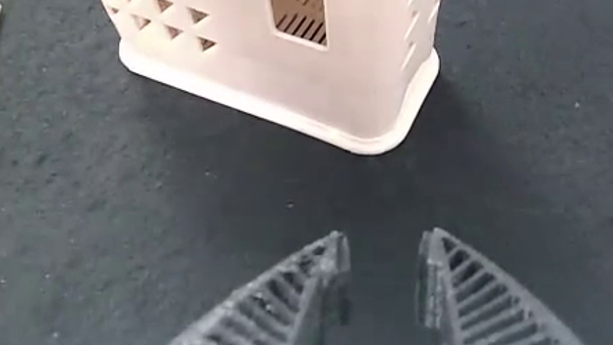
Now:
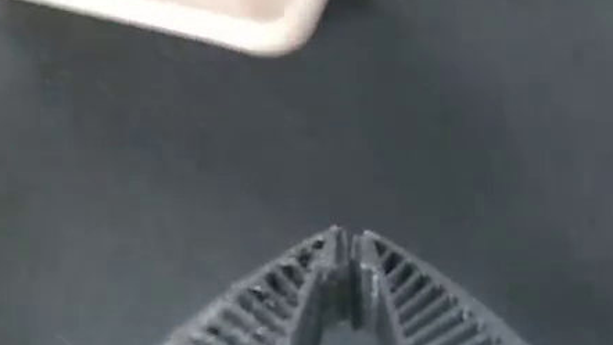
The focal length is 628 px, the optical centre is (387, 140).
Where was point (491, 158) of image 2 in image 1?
[567, 282]
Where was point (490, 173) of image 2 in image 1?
[565, 297]
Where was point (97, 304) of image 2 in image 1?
out of view
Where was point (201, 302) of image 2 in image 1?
out of view
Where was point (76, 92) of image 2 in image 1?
[192, 170]
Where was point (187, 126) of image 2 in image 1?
[287, 214]
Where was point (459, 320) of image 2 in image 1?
on the gripper
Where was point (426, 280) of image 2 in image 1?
on the gripper
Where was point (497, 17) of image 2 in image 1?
[580, 148]
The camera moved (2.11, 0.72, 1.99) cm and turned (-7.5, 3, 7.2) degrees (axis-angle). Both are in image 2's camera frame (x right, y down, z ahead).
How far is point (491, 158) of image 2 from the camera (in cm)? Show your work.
In image 1: (567, 282)
Lens distortion: small
Corrected for the turn = (567, 282) rotated by (7.5, -3, -7.2) degrees = (540, 176)
Disparity in x = 540 − 491 = 49 px
Pixels from centre = 540 − 387 = 153 px
Depth = (focal length × move right − pixels from centre × move ahead) / disparity = (628 × 2.11 − 153 × 1.99) / 49 = (1325.08 − 304.47) / 49 = 1020.61 / 49 = 20.8 cm
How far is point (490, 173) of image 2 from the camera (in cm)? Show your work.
In image 1: (565, 297)
Lens distortion: small
Corrected for the turn = (565, 297) rotated by (7.5, -3, -7.2) degrees = (539, 190)
Disparity in x = 539 − 490 = 49 px
Pixels from centre = 539 − 387 = 152 px
Depth = (focal length × move right − pixels from centre × move ahead) / disparity = (628 × 2.11 − 152 × 1.99) / 49 = (1325.08 − 302.48) / 49 = 1022.6 / 49 = 20.9 cm
